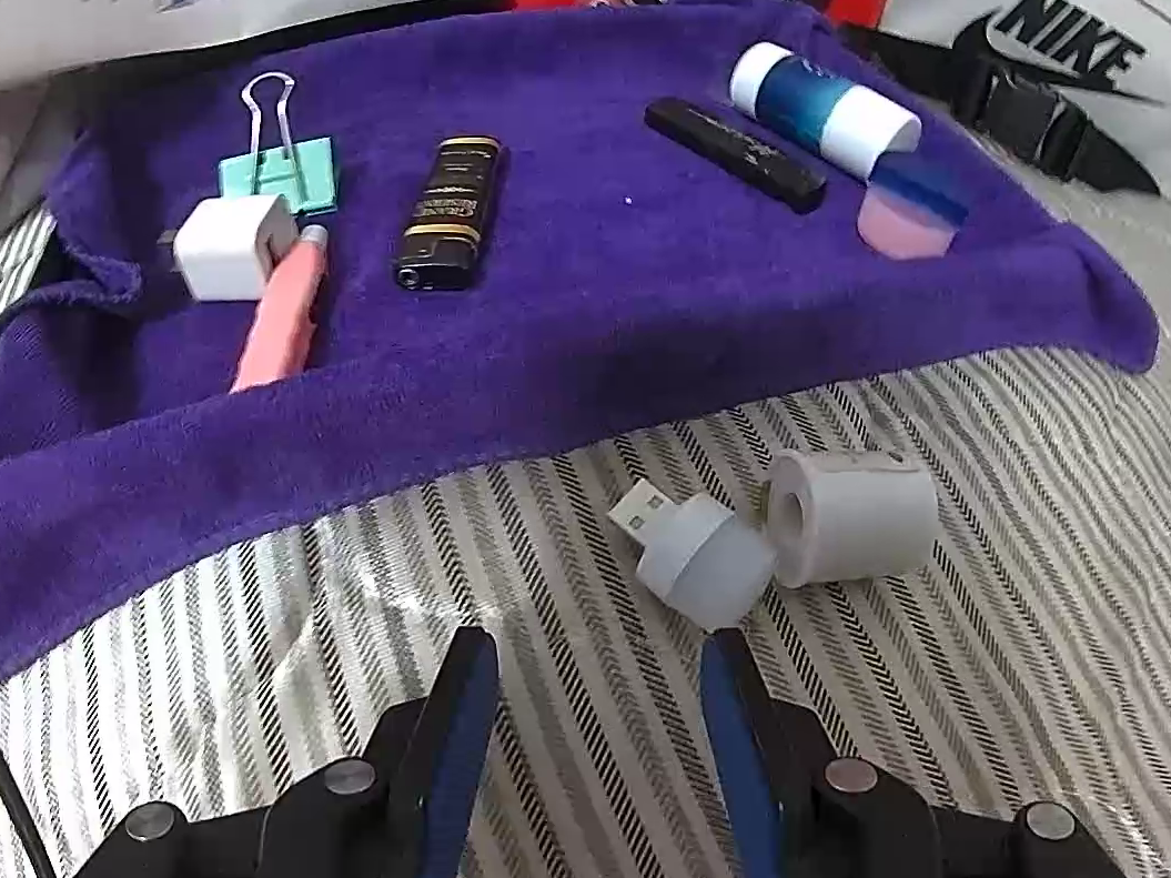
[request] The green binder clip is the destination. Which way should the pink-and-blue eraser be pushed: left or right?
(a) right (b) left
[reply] b
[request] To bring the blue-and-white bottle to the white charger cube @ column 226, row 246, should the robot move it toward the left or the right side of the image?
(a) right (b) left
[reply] b
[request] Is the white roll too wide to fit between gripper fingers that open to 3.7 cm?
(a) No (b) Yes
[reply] a
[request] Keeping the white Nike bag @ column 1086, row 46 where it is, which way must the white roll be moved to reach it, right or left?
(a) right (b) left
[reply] a
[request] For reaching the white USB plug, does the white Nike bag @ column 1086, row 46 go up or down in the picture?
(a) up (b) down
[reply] b
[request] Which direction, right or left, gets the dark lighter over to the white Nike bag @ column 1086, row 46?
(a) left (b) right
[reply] b
